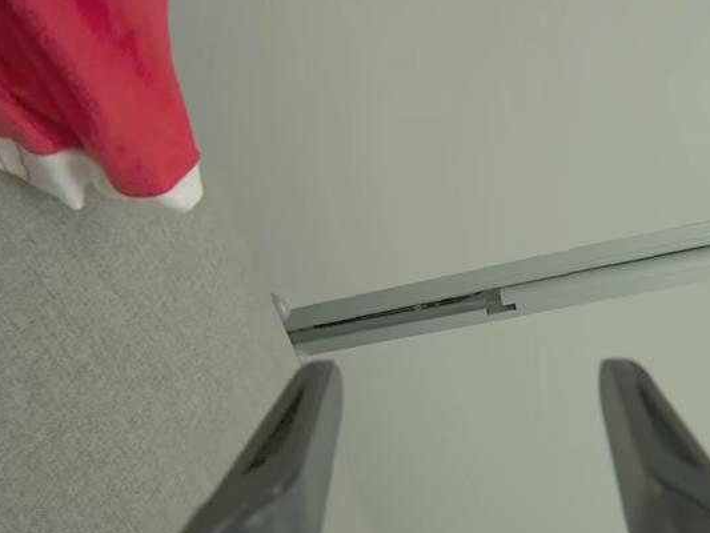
the spot at column 225, row 125 z distance from camera: 71 centimetres.
far object the spot at column 204, row 80 vs the garment @ column 43, row 77: The spot at column 204, row 80.
depth reading for the spot at column 13, row 60: 20 centimetres.
the spot at column 576, row 9 or the spot at column 618, row 329 nearer camera: The spot at column 576, row 9.
